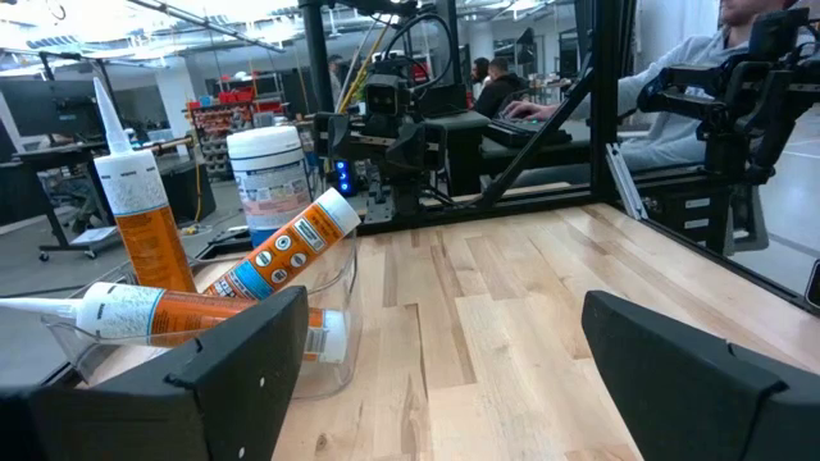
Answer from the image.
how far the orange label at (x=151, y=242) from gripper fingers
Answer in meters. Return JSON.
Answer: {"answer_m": 0.382}
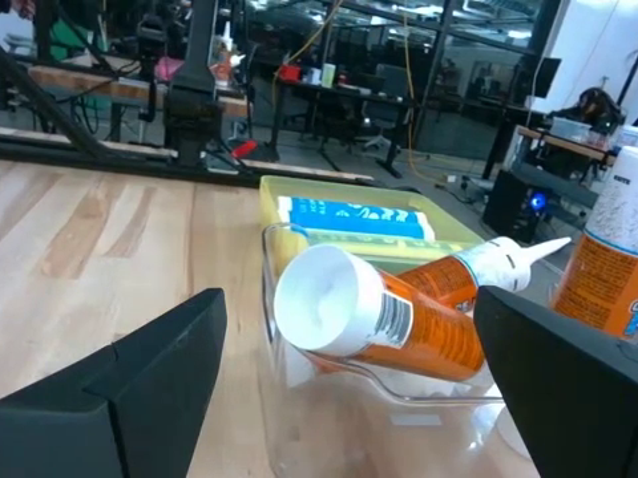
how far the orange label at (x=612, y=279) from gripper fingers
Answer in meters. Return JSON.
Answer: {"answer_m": 0.212}
